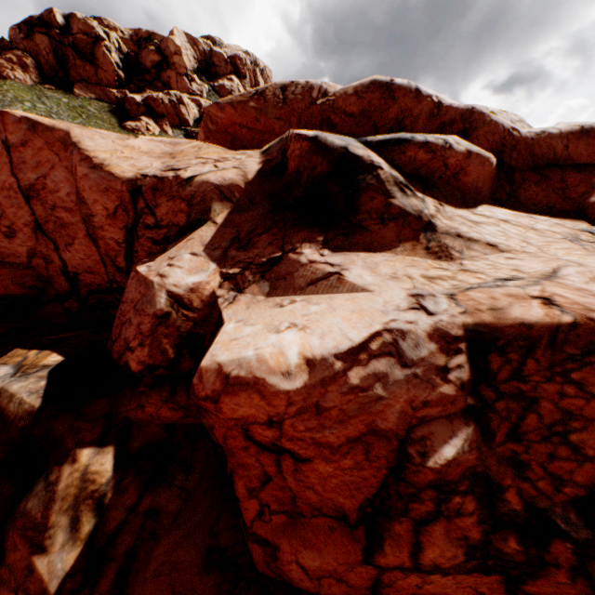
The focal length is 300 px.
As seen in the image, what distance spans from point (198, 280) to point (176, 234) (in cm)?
407

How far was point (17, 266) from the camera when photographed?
55.2 ft

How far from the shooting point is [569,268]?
909cm

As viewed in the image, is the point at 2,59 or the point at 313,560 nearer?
the point at 313,560

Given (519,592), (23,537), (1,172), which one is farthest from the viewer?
(1,172)

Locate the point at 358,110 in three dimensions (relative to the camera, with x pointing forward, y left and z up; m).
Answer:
(18.09, -3.70, 11.39)

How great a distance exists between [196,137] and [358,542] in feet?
209

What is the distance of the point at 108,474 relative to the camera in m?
8.67

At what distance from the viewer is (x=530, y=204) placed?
15.9m

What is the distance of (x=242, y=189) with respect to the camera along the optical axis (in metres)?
14.7

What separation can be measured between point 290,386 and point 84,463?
7.08 meters

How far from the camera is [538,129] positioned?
17.7 meters

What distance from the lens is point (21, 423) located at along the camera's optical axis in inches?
359

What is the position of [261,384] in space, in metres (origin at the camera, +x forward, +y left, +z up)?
(6.73, 0.81, -1.97)

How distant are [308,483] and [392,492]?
2058 millimetres

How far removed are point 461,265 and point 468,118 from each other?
12.1 metres

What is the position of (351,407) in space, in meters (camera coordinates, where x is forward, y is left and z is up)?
(6.70, -1.22, -2.48)

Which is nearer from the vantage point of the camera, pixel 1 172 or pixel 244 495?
pixel 244 495

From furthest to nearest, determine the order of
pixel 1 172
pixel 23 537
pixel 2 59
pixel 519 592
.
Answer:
pixel 2 59
pixel 1 172
pixel 23 537
pixel 519 592

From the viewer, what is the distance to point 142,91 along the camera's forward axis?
185 ft

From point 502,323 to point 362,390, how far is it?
405 cm

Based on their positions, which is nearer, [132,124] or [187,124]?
[132,124]

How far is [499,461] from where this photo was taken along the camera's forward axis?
6.47 meters
